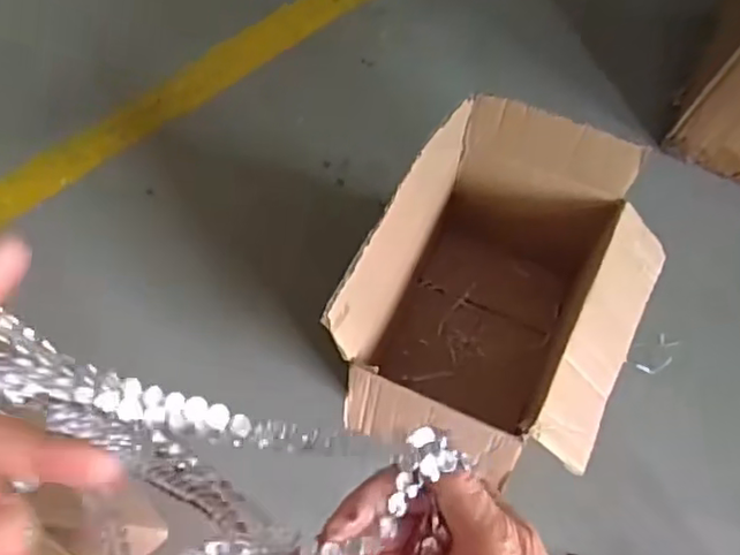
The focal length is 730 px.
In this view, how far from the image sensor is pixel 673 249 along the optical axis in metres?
1.643

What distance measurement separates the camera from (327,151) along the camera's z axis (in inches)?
60.65

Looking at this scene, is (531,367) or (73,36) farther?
(73,36)

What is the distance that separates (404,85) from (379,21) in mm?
176

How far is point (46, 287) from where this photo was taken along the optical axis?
4.528 feet

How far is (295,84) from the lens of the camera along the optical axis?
149.6cm

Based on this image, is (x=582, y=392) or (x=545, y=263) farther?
(x=545, y=263)

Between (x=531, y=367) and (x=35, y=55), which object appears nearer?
(x=531, y=367)

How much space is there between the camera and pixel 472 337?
1.339 metres

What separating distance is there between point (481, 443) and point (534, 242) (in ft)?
1.447

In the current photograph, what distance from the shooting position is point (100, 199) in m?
1.446

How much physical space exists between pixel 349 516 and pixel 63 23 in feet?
5.851

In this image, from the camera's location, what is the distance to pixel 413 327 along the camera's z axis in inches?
52.81

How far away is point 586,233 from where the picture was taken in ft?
4.140

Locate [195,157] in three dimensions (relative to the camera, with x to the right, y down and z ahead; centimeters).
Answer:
(-34.8, -24.0, 144.8)

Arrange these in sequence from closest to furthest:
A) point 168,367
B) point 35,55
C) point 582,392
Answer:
point 582,392
point 168,367
point 35,55

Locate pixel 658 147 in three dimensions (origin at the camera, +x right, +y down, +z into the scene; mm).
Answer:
(634, -285, 1595)

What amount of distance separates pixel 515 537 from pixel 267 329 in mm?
1127

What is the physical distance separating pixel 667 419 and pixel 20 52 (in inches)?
65.37

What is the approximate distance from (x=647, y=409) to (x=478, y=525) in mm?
1139

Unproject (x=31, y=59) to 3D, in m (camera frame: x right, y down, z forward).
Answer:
(-0.825, -0.532, 1.772)

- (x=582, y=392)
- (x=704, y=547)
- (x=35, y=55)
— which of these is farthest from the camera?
(x=35, y=55)

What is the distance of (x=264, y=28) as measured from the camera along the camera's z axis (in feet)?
5.772
